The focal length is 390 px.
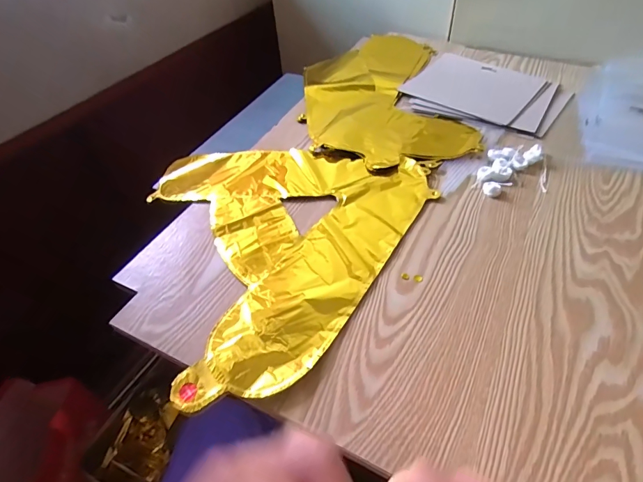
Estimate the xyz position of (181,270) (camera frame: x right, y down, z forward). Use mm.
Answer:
(-160, 34, 450)

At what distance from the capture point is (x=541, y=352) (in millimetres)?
360

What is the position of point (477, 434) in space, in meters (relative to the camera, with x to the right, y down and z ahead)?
(0.124, 0.154, 0.313)

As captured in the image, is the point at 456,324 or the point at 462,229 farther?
the point at 462,229

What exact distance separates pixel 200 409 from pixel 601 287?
40.9 cm

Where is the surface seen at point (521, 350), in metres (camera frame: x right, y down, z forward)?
(0.183, 0.101, 0.361)

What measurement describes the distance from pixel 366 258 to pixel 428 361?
0.438 ft

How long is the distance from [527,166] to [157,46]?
102.6 cm

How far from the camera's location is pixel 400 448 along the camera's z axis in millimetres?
309

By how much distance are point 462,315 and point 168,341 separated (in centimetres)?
28.9

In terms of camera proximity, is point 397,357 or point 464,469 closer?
point 464,469

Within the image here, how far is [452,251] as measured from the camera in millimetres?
449

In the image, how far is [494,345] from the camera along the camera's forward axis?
1.203 ft

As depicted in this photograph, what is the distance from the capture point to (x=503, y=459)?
300mm

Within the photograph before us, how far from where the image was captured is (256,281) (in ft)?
1.398

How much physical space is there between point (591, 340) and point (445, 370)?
0.143 metres

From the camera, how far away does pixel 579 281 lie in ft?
1.354

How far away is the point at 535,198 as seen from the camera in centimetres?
50.4

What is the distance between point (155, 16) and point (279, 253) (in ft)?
3.068

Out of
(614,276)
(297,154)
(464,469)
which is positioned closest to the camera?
(464,469)

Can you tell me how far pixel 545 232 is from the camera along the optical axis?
1.517 feet

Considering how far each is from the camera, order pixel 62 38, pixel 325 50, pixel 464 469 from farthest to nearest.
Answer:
pixel 325 50 → pixel 62 38 → pixel 464 469

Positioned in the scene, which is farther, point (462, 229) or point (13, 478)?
point (13, 478)
